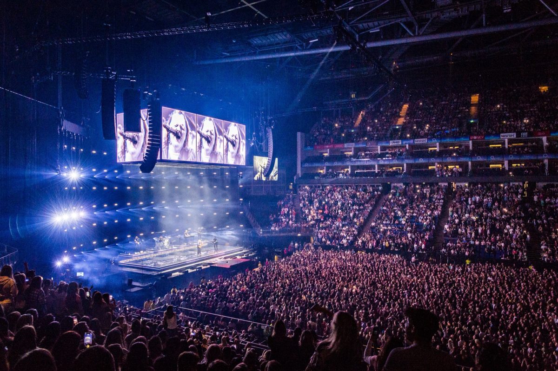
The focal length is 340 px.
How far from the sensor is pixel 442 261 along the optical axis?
19.5 m

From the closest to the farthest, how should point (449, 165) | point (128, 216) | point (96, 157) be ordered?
1. point (96, 157)
2. point (128, 216)
3. point (449, 165)

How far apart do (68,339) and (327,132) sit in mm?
34718

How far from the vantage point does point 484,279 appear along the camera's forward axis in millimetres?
13617

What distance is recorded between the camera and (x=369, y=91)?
3600 centimetres

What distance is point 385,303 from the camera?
11.3 m

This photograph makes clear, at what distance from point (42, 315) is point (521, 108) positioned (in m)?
34.9

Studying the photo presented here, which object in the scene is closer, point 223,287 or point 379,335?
point 379,335

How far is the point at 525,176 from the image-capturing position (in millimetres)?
25578

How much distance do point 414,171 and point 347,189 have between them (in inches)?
240

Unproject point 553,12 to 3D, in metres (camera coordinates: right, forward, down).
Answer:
(10.67, 13.35, -6.75)

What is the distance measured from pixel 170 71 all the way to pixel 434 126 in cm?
2375

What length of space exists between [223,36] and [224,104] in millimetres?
8239

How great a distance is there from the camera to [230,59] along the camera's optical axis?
2006 cm

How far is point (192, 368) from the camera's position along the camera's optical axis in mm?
2689

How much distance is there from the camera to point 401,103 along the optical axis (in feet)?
115

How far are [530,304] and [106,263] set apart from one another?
61.4 ft

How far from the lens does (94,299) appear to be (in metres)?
5.66

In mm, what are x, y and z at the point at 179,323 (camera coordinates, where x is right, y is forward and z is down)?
(-3007, 10391, 4197)

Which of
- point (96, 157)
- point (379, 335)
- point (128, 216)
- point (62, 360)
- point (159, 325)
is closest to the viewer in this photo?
point (62, 360)

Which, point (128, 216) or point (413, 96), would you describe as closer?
point (128, 216)

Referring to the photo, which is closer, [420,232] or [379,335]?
[379,335]

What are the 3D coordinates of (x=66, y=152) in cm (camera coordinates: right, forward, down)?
(-1008, 1630, -157)
